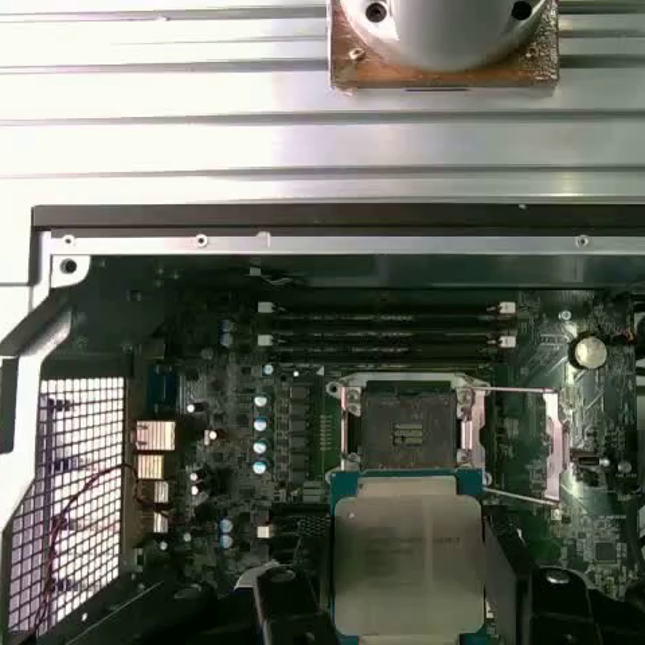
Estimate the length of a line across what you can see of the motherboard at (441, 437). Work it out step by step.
Actual size ≈ 28.2 cm
Edge pixels: (173, 435), (636, 440)
Apparent size = √((636 − 173)² + (440 − 435)²) = 463 px
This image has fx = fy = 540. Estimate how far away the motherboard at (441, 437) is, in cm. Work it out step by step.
Depth = focal length × actual size ÷ apparent size = 540 × 28.2 ÷ 463 = 32.9 cm
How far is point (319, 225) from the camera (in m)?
0.192
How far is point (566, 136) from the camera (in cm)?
36.7
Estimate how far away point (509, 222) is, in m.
0.190
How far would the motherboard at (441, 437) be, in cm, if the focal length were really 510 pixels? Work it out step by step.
Depth = focal length × actual size ÷ apparent size = 510 × 28.2 ÷ 463 = 31.1 cm
